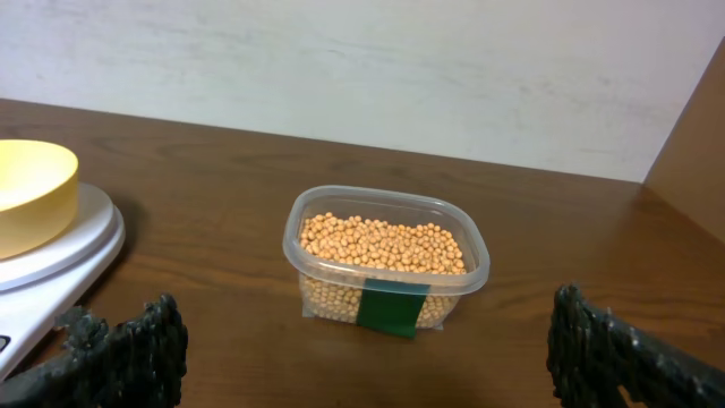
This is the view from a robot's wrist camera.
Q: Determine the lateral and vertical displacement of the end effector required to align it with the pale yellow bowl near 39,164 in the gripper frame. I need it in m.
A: Left by 0.27 metres, then down by 0.03 metres
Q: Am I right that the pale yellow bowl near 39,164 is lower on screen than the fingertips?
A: No
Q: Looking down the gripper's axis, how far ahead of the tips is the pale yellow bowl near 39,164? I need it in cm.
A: 22 centimetres
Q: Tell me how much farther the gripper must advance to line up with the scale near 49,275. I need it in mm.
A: 145 millimetres
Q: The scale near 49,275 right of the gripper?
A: No
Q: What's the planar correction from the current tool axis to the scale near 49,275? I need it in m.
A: Left by 0.23 metres, then down by 0.09 metres
